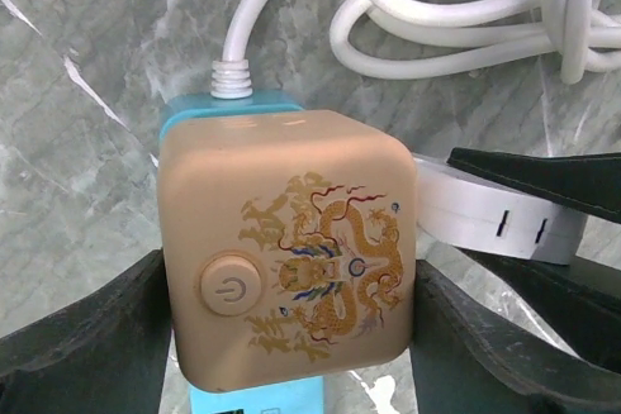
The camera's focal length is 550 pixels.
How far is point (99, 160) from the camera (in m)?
0.189
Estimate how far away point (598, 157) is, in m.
0.134
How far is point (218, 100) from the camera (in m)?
0.183
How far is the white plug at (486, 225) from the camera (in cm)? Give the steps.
Physical size ≈ 1.7 cm
Edge pixels: (478, 249), (502, 186)
Apparent size = √((502 - 478)² + (249 - 186)²) = 67 px
Distance = focal length × physical size / apparent size = 550 × 1.7 / 67 = 14.0 cm
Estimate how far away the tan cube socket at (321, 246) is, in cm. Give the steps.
Physical size ≈ 5.5 cm
Edge pixels: (164, 258), (415, 240)
Apparent size = √((415 - 164)² + (258 - 240)²) = 252 px
Distance = focal length × physical size / apparent size = 550 × 5.5 / 252 = 12.0 cm
